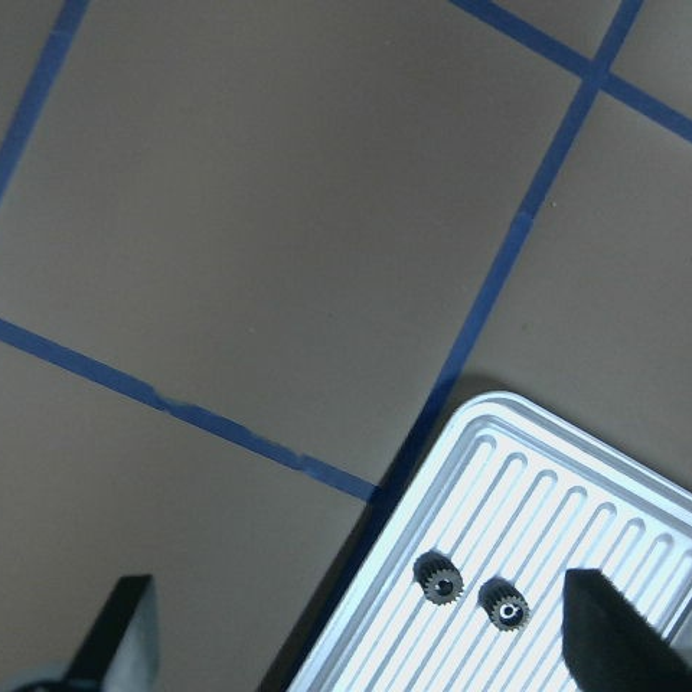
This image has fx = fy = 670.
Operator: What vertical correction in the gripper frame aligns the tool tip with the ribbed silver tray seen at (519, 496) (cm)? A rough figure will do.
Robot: down 4 centimeters
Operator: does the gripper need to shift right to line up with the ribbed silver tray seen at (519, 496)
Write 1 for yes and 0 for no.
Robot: 1
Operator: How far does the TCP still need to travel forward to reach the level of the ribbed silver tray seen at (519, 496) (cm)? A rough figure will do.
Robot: 19 centimeters
